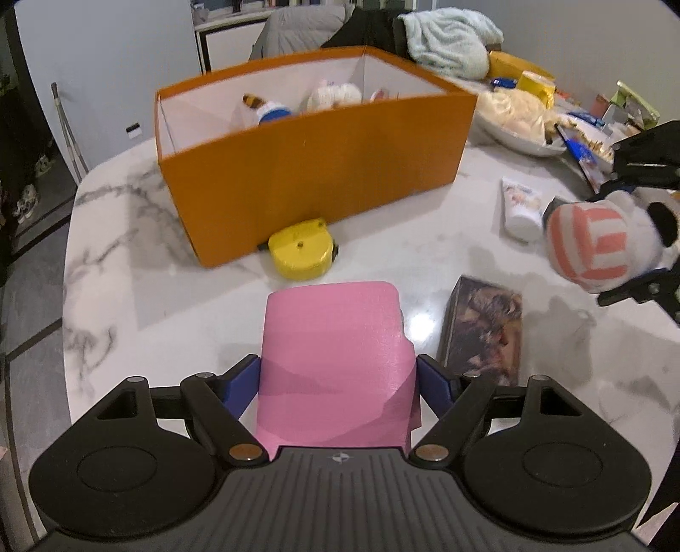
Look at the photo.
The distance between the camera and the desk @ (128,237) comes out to 29.6 centimetres.
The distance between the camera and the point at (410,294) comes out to 25.7 centimetres.
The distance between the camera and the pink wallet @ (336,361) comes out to 13.1 centimetres.
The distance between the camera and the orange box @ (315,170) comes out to 24.3 centimetres.
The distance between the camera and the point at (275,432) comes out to 12.6 centimetres.
